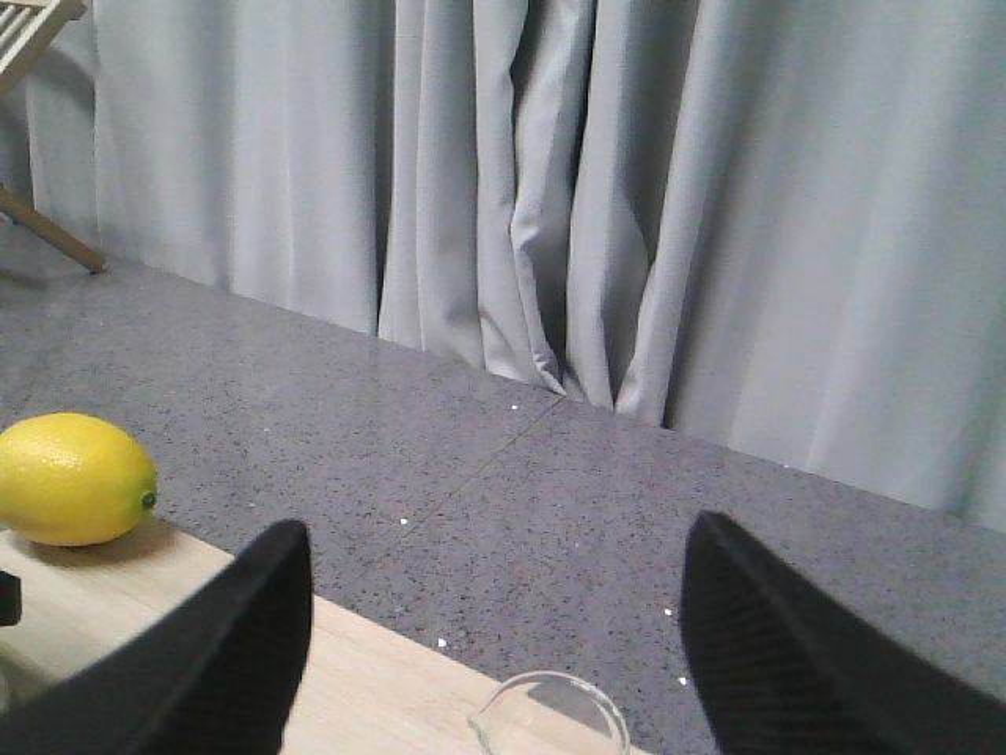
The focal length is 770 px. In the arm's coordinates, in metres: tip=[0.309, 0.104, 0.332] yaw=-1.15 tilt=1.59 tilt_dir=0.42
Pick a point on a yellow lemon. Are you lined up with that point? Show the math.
Yellow lemon: at (79, 480)
Spot straight below the gripper: below the picture
Error right in the picture: about -0.192 m
Error up in the picture: about 0.225 m
Picture right, in the arm's axes = (cos(yaw), sin(yaw)) = (cos(-1.15), sin(-1.15)) = (0.408, -0.913)
Picture up, in the arm's axes = (-sin(yaw), cos(yaw)) = (0.913, 0.408)
Move = error right * picture right + error up * picture up = -0.192 * (0.408, -0.913) + 0.225 * (0.913, 0.408) = (0.127, 0.267) m
New position = tip + move = (0.309, 0.104) + (0.127, 0.267) = (0.436, 0.371) m
Distance to move = sqrt(0.127^2 + 0.267^2) = 0.296 m
Lined up (within 0.02 m)? 0.296 >= 0.02, so no
